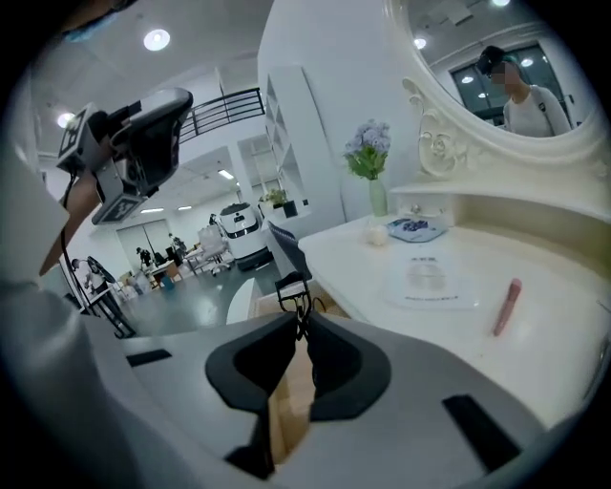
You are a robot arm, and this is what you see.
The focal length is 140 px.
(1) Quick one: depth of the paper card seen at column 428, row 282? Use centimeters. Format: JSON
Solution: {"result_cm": 14.4}
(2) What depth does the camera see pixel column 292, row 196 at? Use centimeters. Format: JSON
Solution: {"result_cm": 151.1}
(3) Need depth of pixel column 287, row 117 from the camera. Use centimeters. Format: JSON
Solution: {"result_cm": 76.9}
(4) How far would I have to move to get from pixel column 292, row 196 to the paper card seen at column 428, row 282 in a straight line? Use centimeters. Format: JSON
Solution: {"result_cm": 149.8}
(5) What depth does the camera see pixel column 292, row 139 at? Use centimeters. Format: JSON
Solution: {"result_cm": 81.5}
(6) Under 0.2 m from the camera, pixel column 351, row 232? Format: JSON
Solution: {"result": false}
